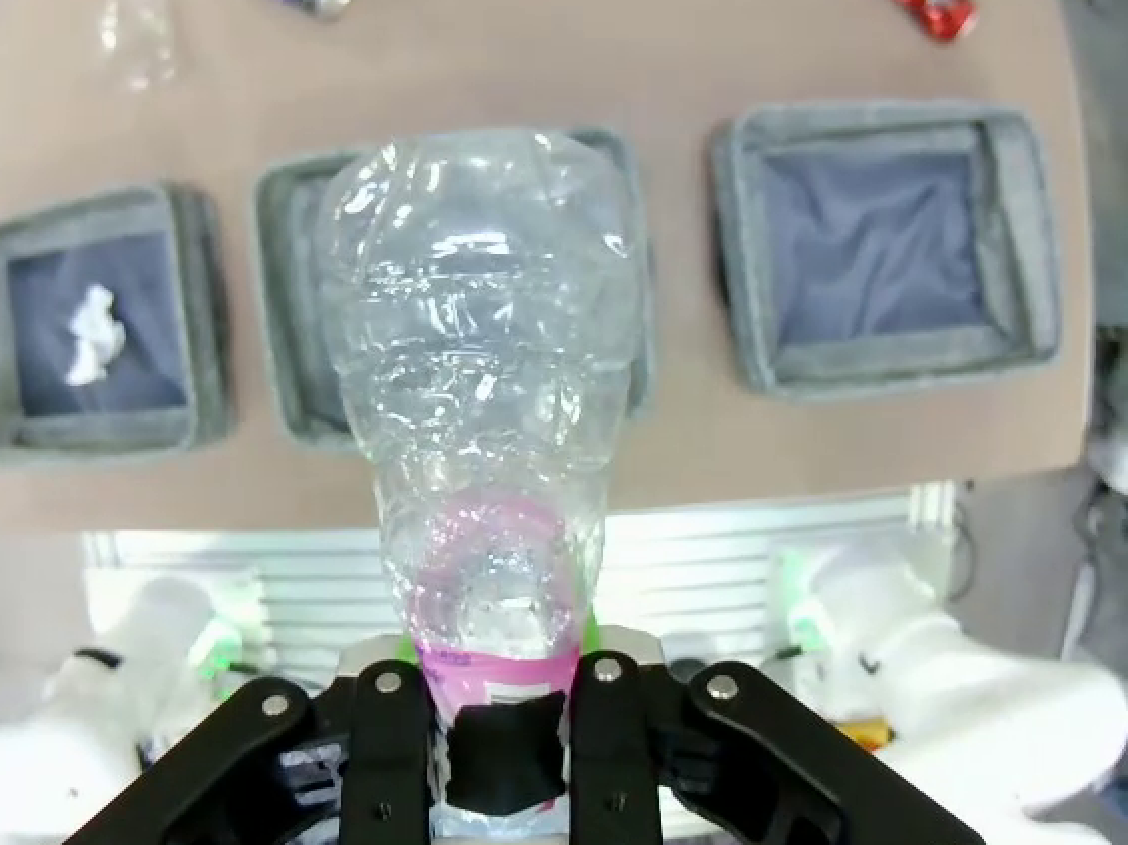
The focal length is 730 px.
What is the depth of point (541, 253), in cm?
10.7
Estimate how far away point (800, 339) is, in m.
0.57
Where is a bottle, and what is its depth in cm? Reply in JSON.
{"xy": [479, 255], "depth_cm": 10.7}
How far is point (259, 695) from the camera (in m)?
0.10
